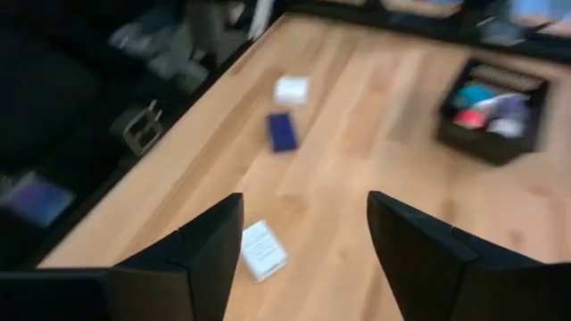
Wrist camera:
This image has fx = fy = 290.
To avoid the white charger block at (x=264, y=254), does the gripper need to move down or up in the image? up
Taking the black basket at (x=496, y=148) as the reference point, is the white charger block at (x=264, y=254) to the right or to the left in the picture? left
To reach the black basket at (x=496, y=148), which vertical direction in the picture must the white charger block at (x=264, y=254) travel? up
